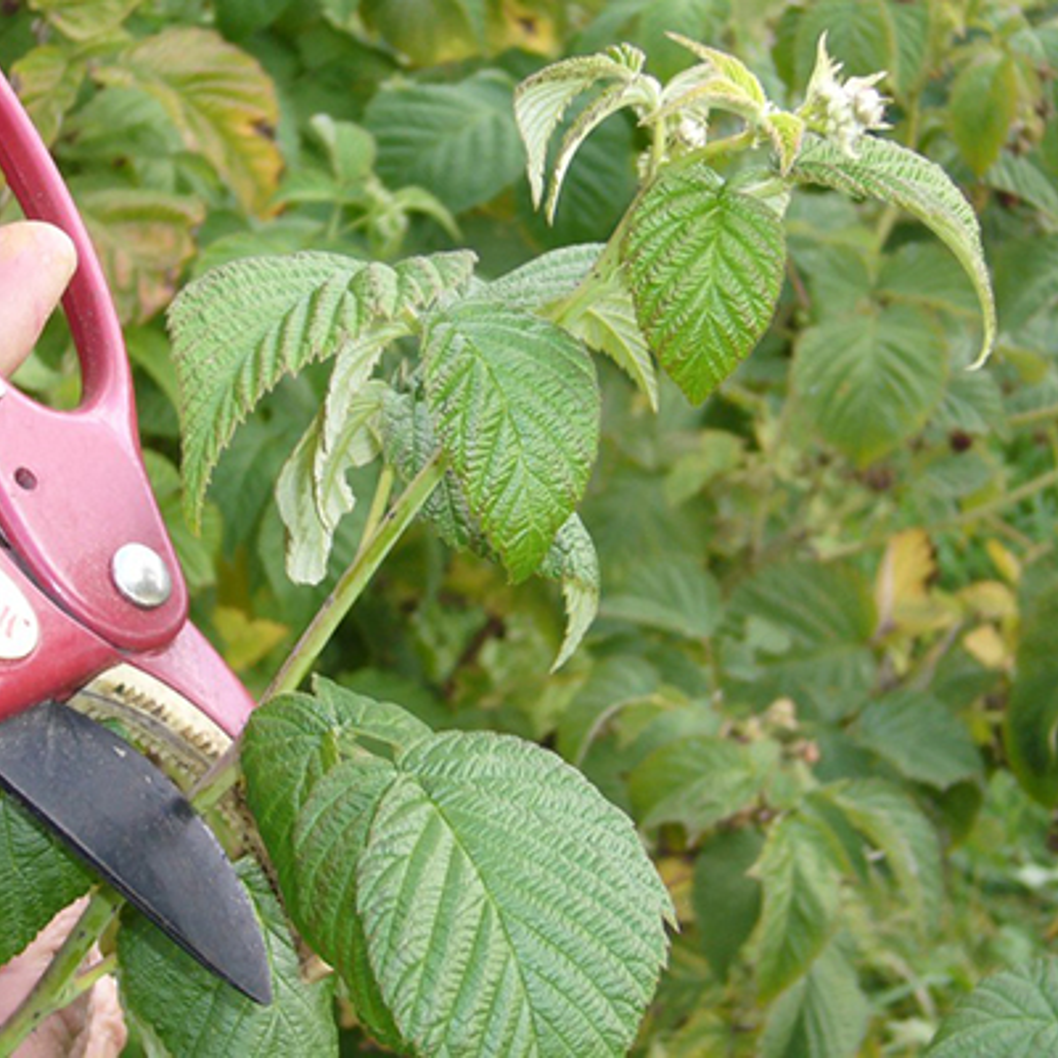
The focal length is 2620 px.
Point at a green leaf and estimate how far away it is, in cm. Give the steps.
Location: (281, 331)
Edge pixels: (183, 392), (472, 255)
Size in pixels = √((472 − 183)² + (392 − 255)²) = 320 px
Actual size ≈ 4.7 cm
Distance from the camera = focal length × actual size ÷ size in pixels = 2620 × 4.7 ÷ 320 = 38.5 cm
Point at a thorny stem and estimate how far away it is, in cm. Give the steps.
Location: (326, 620)
Edge pixels: (197, 808), (440, 456)
Size in pixels = √((440 − 197)² + (808 − 456)²) = 428 px
Actual size ≈ 6.3 cm
Distance from the camera = focal length × actual size ÷ size in pixels = 2620 × 6.3 ÷ 428 = 38.6 cm
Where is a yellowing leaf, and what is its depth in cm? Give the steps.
Location: (210, 104)
Edge pixels: (146, 38), (279, 181)
Size in pixels = √((279 − 146)² + (181 − 38)²) = 195 px
Actual size ≈ 5.0 cm
Distance from the camera = focal length × actual size ÷ size in pixels = 2620 × 5.0 ÷ 195 = 67.2 cm
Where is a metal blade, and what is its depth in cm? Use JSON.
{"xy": [125, 831], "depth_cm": 38.4}
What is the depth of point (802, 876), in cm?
62.2
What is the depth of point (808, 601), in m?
0.766
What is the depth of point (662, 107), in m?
0.372
